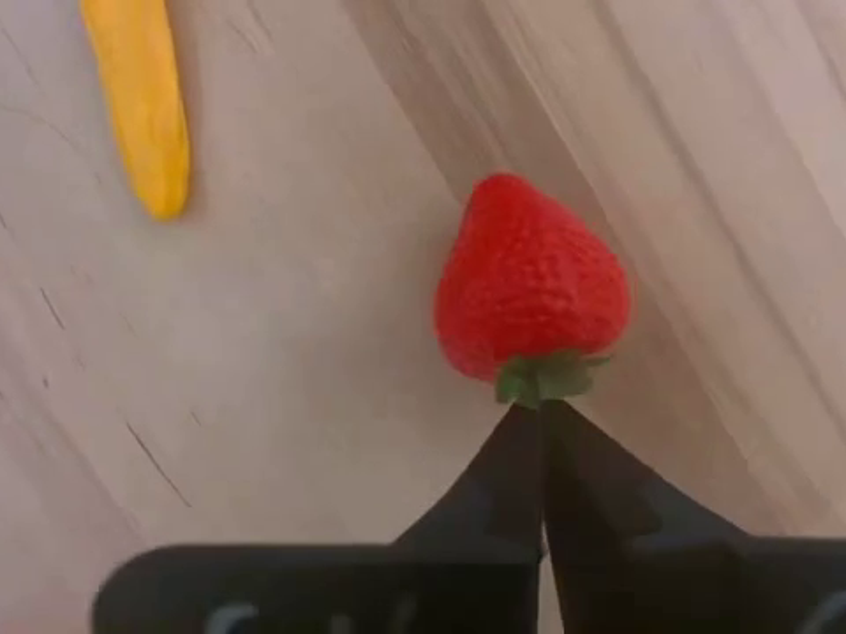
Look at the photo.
The width across the red strawberry near [529, 289] works out to four centimetres.
In camera coordinates, the red strawberry near [529, 289] has a depth of eleven centimetres.
